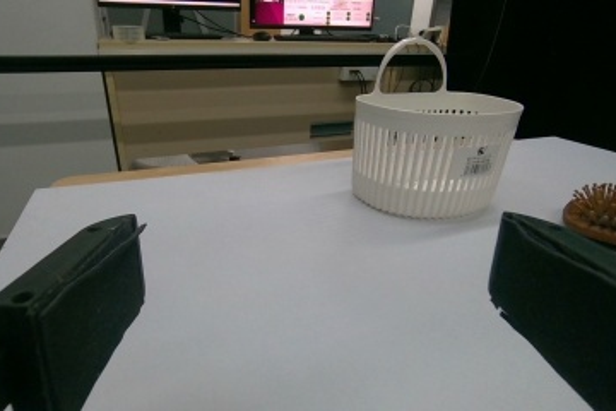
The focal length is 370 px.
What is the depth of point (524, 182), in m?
0.453
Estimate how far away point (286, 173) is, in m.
0.459
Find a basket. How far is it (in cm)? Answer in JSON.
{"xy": [433, 154], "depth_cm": 31.7}
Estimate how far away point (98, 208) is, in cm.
35.9
